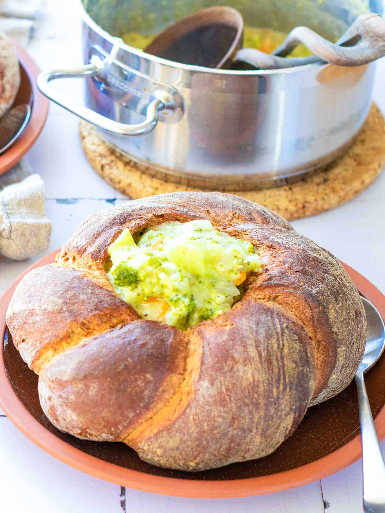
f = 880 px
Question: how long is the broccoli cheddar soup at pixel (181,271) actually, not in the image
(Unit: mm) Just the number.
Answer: 84

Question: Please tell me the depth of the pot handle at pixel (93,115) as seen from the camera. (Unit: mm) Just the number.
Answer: 609

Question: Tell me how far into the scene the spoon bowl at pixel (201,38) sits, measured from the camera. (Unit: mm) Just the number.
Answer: 754

